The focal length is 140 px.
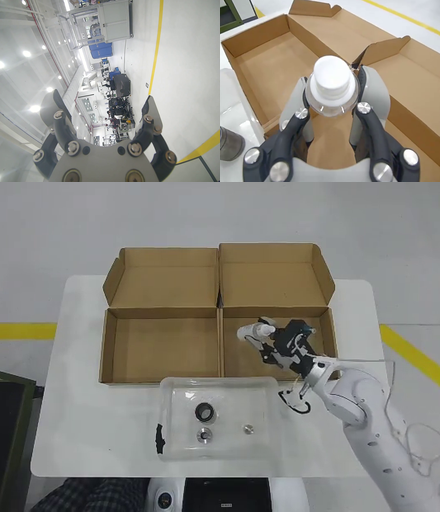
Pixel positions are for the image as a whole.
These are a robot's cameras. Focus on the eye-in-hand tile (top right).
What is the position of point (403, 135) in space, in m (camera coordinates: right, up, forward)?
(0.150, -0.092, 0.281)

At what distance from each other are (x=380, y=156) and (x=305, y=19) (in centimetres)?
47.9

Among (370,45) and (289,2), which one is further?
(289,2)

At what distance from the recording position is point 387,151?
2.66 inches

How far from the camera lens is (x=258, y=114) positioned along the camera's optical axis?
267 mm

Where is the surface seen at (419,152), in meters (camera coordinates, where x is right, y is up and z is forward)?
(0.171, -0.120, 0.261)

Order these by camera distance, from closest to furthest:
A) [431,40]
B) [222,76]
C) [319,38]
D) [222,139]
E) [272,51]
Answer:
[222,139] < [222,76] < [319,38] < [272,51] < [431,40]

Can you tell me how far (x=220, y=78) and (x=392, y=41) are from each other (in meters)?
0.403

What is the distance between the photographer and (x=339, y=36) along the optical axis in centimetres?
40.5

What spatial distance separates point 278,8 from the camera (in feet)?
6.278

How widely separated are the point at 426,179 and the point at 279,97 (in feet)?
1.144

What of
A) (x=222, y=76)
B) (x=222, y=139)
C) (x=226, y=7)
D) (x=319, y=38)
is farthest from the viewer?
(x=226, y=7)

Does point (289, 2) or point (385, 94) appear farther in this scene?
point (289, 2)

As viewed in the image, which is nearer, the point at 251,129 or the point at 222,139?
the point at 222,139

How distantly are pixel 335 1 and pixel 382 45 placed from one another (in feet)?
6.921

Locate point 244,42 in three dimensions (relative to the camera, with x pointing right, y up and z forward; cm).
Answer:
(-27.1, 14.9, 42.5)

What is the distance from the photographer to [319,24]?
1.448ft

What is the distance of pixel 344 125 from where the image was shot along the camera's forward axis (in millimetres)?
302

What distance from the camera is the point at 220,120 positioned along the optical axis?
33.0cm

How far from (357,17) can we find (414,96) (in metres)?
0.401

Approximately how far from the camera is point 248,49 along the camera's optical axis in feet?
1.466

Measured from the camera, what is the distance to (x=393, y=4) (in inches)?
75.20

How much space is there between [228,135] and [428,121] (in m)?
0.353
